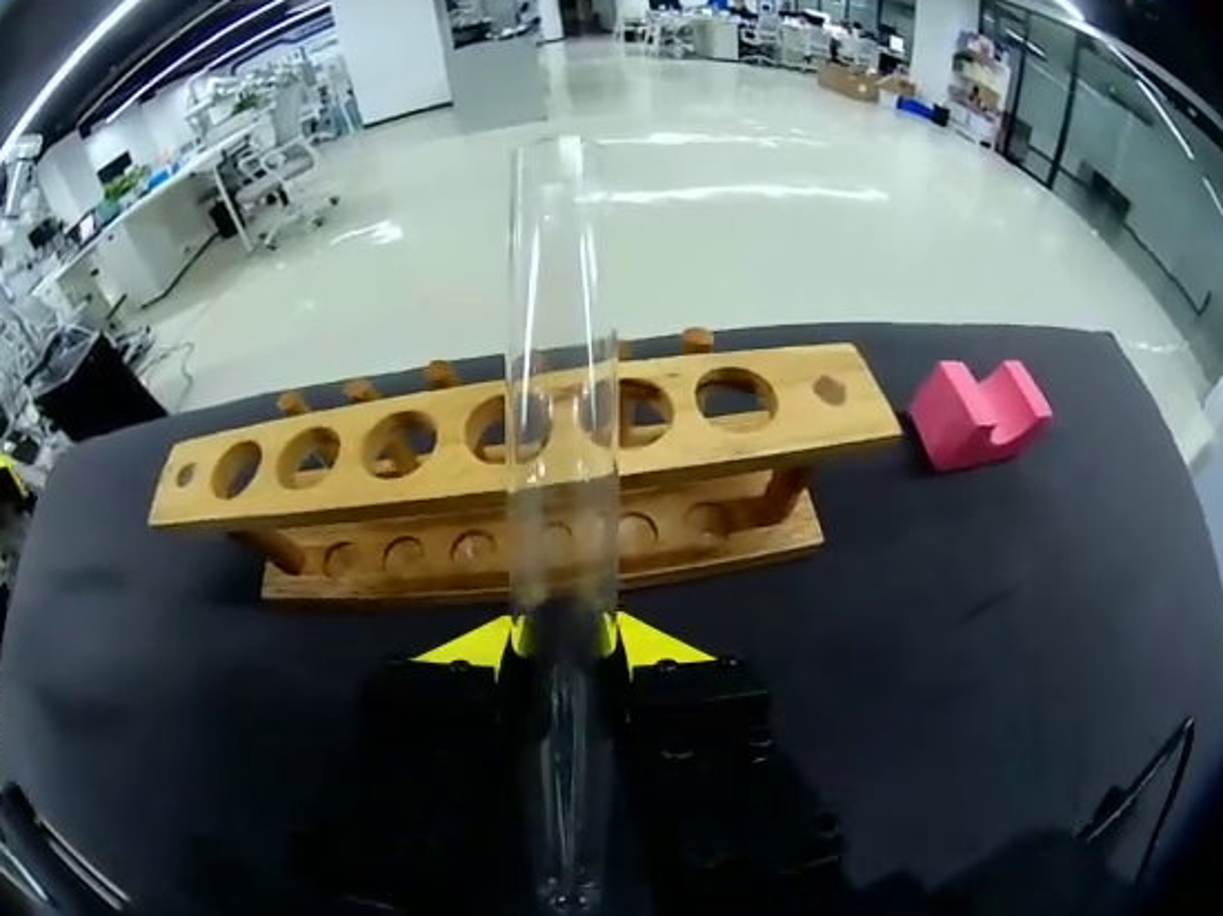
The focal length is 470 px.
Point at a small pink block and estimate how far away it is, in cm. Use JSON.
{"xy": [970, 421], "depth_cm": 16.0}
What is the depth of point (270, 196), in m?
2.235
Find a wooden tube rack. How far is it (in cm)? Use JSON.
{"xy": [376, 496], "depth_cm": 10.9}
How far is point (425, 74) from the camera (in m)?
3.253
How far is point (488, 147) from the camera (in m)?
2.639
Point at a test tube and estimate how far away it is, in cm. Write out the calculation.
Pixel: (559, 432)
Edges: (510, 531), (617, 531)
Apparent size = 617 - 510 = 107 px
Physical size ~ 2.2 cm
Distance from the camera = focal length * physical size / apparent size = 470 * 2.2 / 107 = 9.7 cm
